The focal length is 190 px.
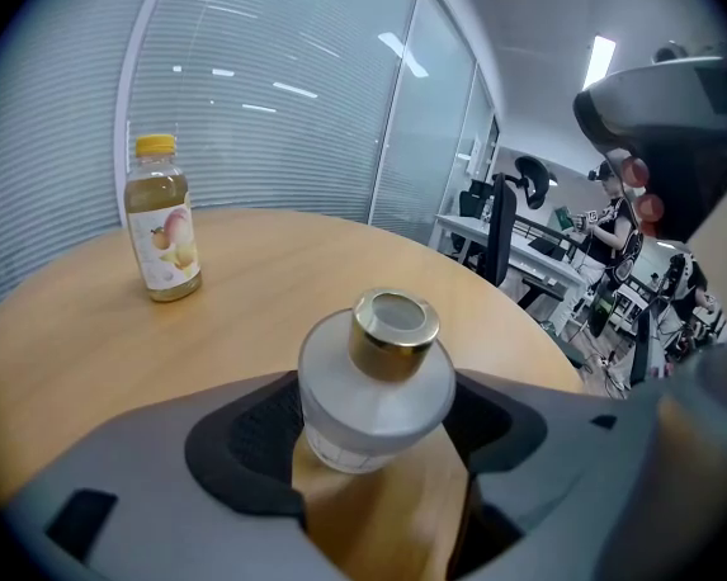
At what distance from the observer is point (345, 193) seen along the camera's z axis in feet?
2.958

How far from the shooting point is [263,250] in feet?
1.037

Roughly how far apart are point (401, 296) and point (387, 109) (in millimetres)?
1193

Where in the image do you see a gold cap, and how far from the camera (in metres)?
[396,324], 0.057 metres

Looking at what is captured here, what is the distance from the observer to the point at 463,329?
0.729 feet

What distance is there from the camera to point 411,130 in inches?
37.84

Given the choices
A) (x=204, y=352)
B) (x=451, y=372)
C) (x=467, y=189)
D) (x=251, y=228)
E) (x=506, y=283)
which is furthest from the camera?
(x=506, y=283)

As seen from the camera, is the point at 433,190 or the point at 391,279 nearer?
the point at 391,279

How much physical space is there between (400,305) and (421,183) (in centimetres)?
159.5

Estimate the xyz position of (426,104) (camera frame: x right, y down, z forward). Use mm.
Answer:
(409, -1234, 915)

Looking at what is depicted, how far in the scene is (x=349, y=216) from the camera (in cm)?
100.5

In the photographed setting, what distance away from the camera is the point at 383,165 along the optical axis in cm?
97.0

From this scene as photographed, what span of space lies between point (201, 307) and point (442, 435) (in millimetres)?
256

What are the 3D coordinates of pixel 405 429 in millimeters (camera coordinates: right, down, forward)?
(13, 46, 55)

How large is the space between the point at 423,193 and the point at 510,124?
298.8 cm

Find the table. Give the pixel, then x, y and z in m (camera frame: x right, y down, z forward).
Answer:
(241, 297), at (-0.141, 0.009, 0.204)

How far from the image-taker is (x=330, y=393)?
0.195ft

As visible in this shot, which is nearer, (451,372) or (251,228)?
(451,372)

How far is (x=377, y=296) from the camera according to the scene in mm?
61
